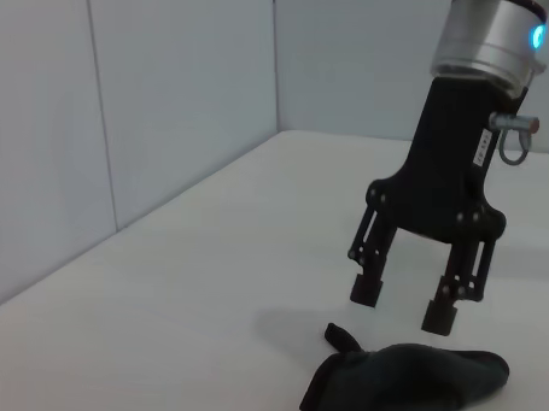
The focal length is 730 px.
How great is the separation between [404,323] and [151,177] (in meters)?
0.344

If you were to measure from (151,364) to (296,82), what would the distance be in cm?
58.5

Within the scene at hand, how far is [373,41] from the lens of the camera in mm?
961

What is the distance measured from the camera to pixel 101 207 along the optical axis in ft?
2.369

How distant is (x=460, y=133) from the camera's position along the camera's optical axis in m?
0.428

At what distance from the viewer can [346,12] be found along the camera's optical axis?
0.959 meters

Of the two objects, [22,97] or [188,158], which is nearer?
[22,97]

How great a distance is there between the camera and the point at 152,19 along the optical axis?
0.753 m

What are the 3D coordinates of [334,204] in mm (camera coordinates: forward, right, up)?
(802, 66, 1)

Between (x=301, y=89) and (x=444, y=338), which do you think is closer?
(x=444, y=338)

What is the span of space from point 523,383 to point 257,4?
24.41 inches

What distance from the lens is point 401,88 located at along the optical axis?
3.192 feet

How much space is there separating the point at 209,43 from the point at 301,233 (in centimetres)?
26.8

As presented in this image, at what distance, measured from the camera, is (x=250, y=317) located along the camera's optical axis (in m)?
0.584

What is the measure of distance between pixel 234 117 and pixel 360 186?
0.195 meters

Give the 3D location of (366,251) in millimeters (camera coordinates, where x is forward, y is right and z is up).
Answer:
(471, 59, -30)

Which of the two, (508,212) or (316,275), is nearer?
(316,275)

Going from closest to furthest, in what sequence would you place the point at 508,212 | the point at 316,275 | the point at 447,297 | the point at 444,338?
the point at 447,297 < the point at 444,338 < the point at 316,275 < the point at 508,212

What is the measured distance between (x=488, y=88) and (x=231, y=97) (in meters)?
0.534

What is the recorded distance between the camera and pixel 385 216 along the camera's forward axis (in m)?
0.452

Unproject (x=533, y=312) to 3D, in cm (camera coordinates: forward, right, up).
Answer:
(58.1, 20.5, -8.5)

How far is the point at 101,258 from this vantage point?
691 millimetres

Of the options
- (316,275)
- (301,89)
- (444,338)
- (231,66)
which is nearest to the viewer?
(444,338)
